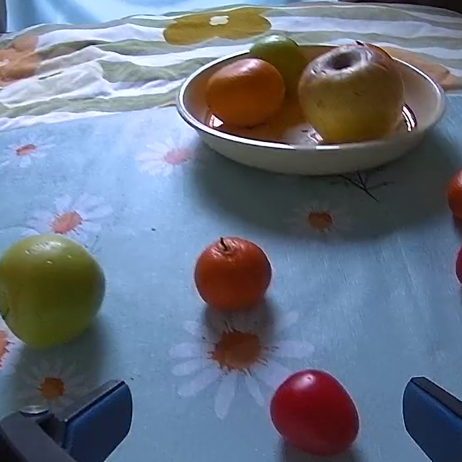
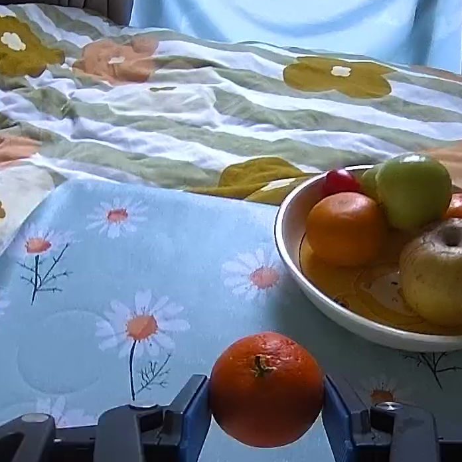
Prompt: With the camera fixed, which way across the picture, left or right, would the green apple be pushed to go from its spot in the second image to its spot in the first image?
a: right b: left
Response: b

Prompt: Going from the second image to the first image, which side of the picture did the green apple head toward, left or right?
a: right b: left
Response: b

